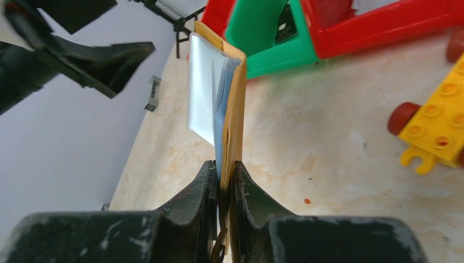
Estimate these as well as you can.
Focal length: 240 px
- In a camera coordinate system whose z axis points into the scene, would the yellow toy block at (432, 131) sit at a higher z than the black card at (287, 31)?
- no
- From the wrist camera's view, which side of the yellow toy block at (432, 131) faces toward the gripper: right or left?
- left
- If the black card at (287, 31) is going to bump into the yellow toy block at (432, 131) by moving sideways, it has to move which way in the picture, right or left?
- right
